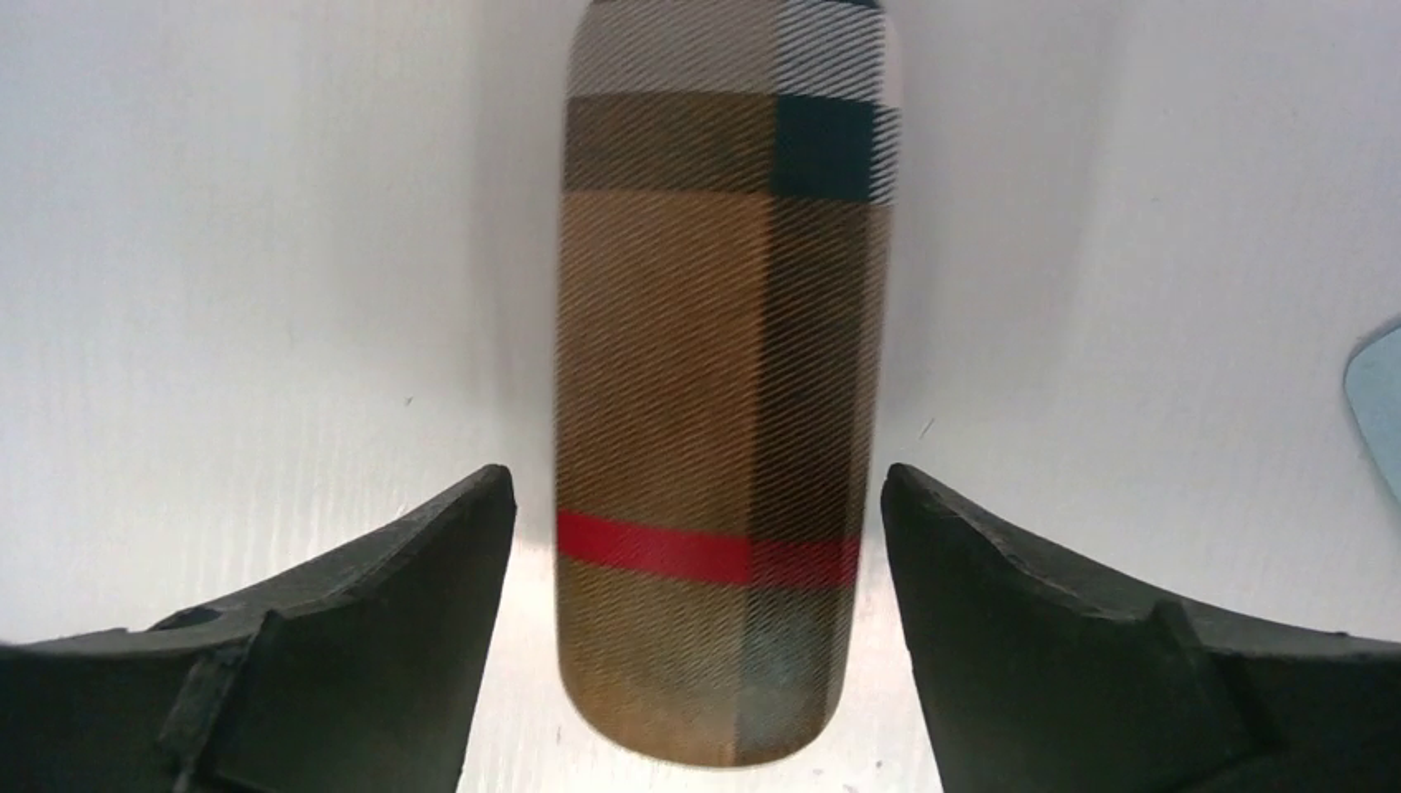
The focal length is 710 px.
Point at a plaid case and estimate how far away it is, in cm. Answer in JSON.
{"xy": [732, 128], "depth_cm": 11.8}
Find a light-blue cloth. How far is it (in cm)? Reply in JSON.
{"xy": [1363, 392], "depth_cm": 15.8}
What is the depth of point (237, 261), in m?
0.16
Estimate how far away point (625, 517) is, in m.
0.13
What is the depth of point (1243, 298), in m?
0.16
